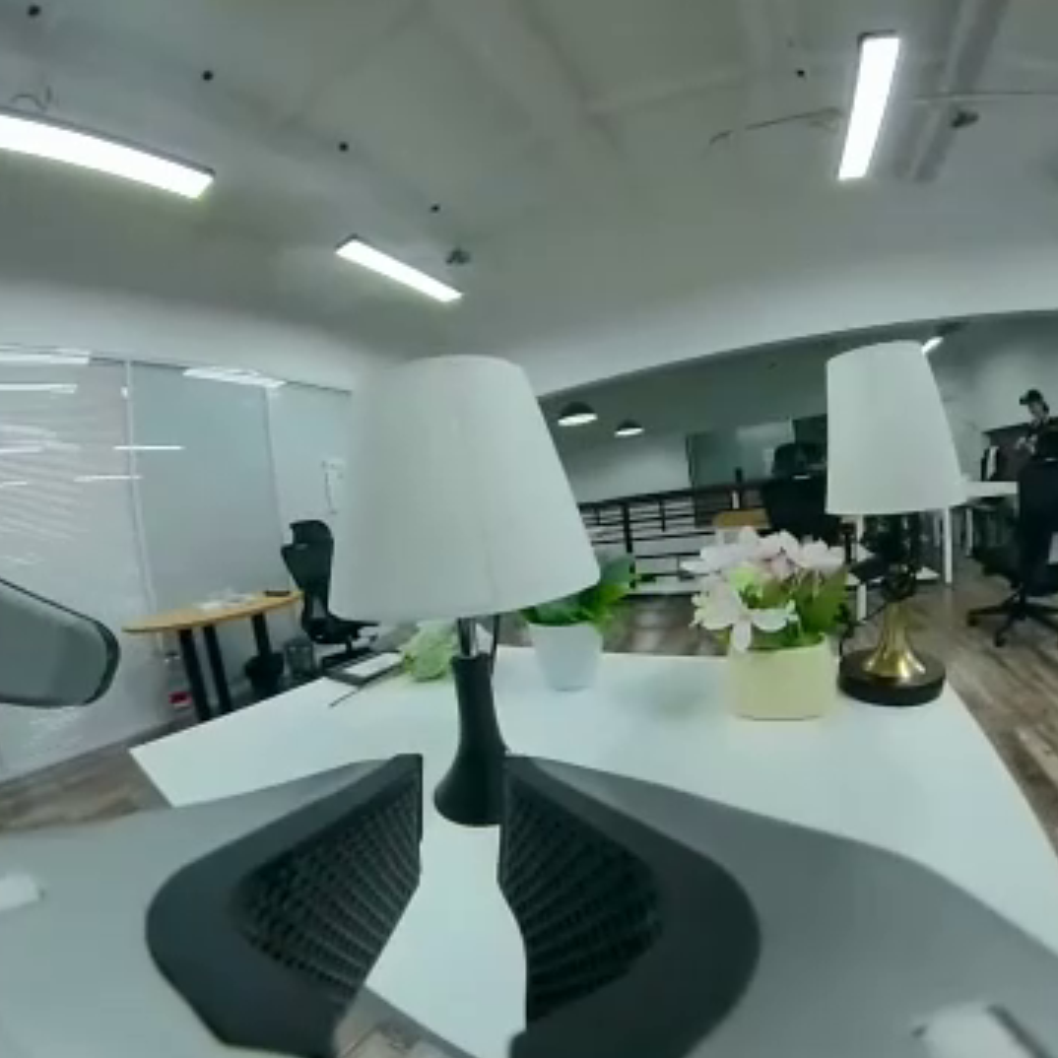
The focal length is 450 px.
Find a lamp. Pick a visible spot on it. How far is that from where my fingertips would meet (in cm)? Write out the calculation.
Where the fingertips would meet: pixel (444, 757), depth ≈ 10.7 cm
Lamp: pixel (459, 521), depth ≈ 26.4 cm
Ahead = object depth - fingertip depth = 26.4 - 10.7 = 15.7 cm
Right of the fingertips ≈ -0.1 cm
Down from the fingertips ≈ -6.8 cm
Distance = √(ahead² + right² + down²) = √(15.7² + (-0.1)² + (-6.8)²) = 17.1 cm
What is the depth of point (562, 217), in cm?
335.3
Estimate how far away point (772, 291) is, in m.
2.81
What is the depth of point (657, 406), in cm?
418.8
